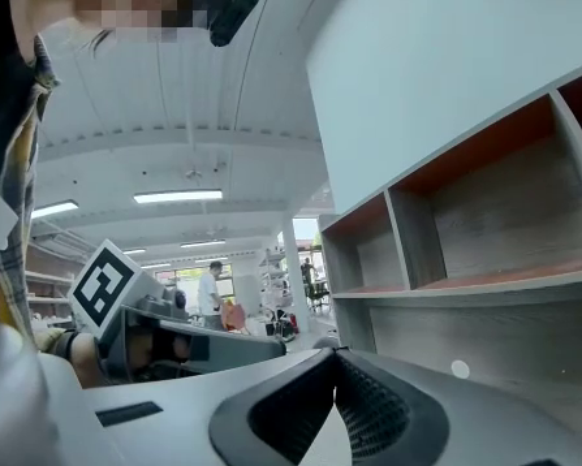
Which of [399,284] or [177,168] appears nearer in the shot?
[399,284]

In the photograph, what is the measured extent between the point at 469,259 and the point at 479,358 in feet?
0.735

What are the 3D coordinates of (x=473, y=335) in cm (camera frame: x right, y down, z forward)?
(37.3, 21.4, 26.5)

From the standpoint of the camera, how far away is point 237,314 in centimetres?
403.2

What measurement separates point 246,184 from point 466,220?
342.7cm

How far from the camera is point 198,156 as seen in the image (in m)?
2.569

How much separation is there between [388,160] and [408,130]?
102 millimetres

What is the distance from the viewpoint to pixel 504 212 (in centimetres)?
22.2

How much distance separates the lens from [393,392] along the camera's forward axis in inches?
2.00

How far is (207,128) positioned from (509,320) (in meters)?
2.751

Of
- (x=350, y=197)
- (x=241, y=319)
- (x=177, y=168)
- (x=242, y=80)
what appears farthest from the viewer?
(x=241, y=319)

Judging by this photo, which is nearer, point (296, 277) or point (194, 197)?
point (194, 197)

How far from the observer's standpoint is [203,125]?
2099 millimetres

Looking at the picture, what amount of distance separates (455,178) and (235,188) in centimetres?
351.6

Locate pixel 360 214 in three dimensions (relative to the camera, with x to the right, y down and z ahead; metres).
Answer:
(0.182, -0.053, 0.500)

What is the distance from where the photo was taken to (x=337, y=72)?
74.7cm

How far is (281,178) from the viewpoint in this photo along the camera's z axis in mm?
3421

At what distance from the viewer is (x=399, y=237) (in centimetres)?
32.7

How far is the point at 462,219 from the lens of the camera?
0.998ft

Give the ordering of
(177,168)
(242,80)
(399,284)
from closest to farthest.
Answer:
(399,284), (242,80), (177,168)

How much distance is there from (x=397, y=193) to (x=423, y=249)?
12.8 cm

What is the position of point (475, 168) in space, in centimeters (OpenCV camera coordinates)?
(33.6, -13.3, 26.0)

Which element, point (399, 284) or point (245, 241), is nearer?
point (399, 284)
